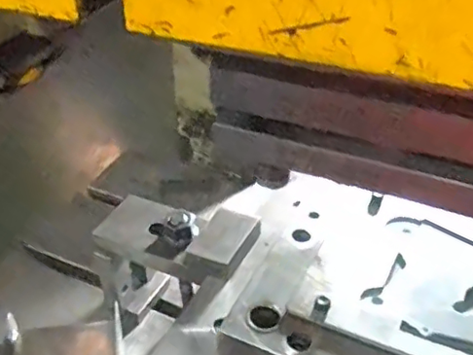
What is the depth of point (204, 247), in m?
0.611
